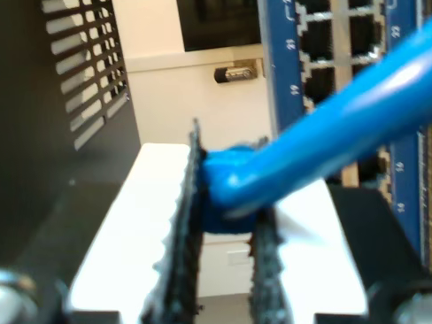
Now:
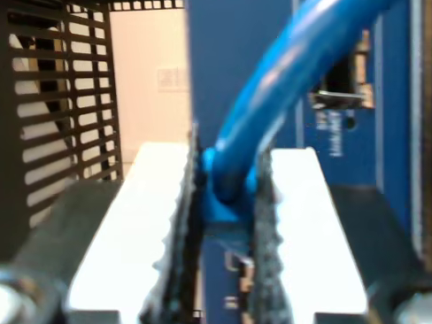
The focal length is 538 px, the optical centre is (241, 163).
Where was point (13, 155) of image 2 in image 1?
[43, 47]
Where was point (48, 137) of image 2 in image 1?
[66, 32]
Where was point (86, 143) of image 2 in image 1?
[95, 40]
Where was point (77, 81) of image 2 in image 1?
out of view
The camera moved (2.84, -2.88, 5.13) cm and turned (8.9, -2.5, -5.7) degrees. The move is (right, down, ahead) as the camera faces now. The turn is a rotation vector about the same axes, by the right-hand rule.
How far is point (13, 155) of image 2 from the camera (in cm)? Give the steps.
Same point in image 1: (43, 47)
Lens distortion: small
Without the rotation = (43, 47) rotated by (-8.9, 2.5, 5.7) degrees = (81, 116)
Parallax in x = 81 - 13 = 68 px
Pixels from centre = 81 - 241 = -160 px
Depth = (focal length × move right - pixels from centre × move ahead) / parallax = (538 × 2.84 - (-160) × 5.13) / 68 = (1527.92 - (-820.8)) / 68 = 2348.72 / 68 = 34.5 cm
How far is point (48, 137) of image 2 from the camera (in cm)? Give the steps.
Same point in image 1: (66, 32)
Lens distortion: small
Without the rotation = (66, 32) rotated by (-8.9, 2.5, 5.7) degrees = (105, 104)
Parallax in x = 105 - 48 = 57 px
Pixels from centre = 105 - 241 = -136 px
Depth = (focal length × move right - pixels from centre × move ahead) / parallax = (538 × 2.84 - (-136) × 5.13) / 57 = (1527.92 - (-697.68)) / 57 = 2225.6 / 57 = 39.0 cm
